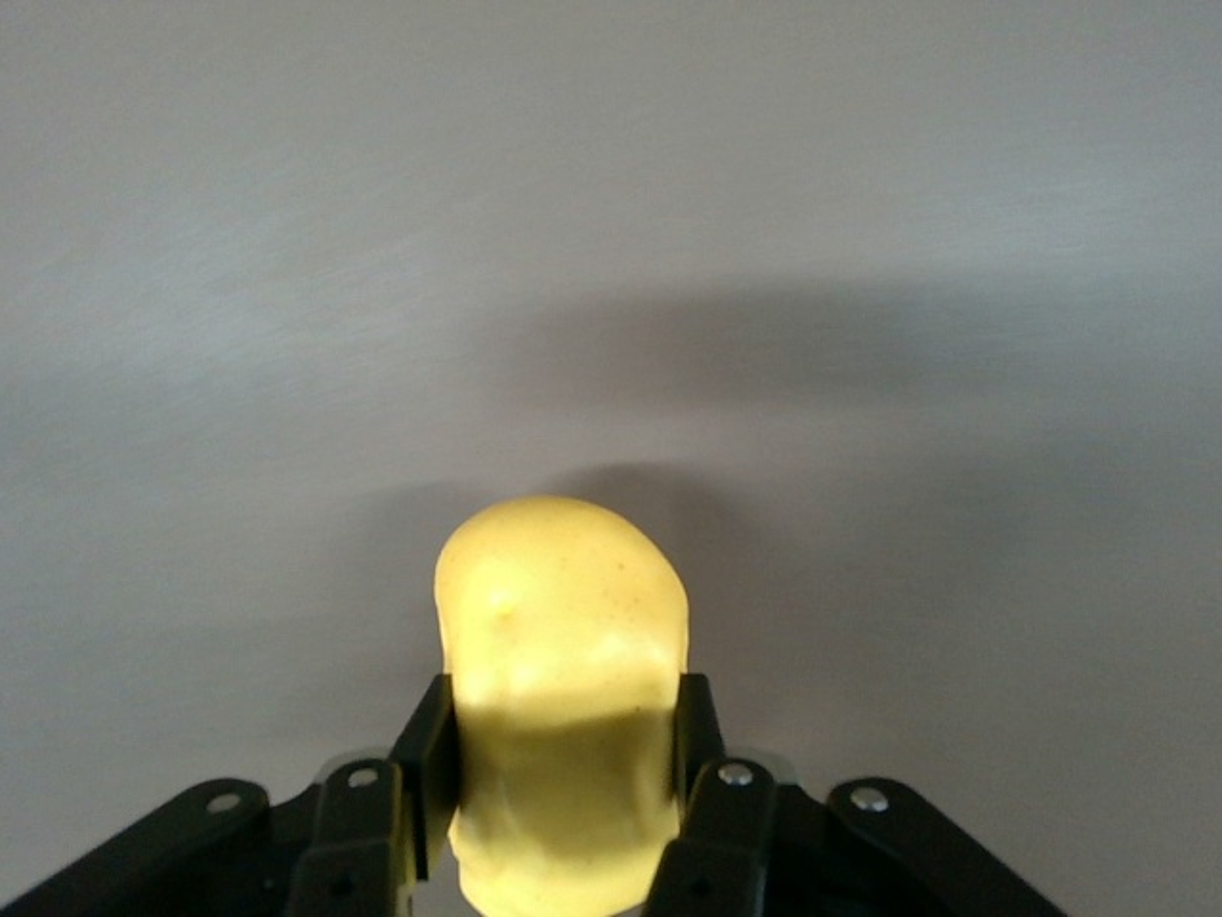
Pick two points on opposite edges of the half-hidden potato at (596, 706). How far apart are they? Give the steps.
Real span ≈ 4.4 cm
Endpoints: (455, 706), (676, 706)
Span in the image = 676 − 455 = 221 px
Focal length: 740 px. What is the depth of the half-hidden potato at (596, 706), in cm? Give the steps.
Depth = focal length × real span / span in the image = 740 × 4.4 / 221 = 14.7 cm
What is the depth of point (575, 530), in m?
0.154
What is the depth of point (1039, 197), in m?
0.194
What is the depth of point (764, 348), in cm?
20.0
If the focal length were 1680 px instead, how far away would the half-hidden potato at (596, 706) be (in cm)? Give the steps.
Depth = focal length × real span / span in the image = 1680 × 4.4 / 221 = 33.4 cm
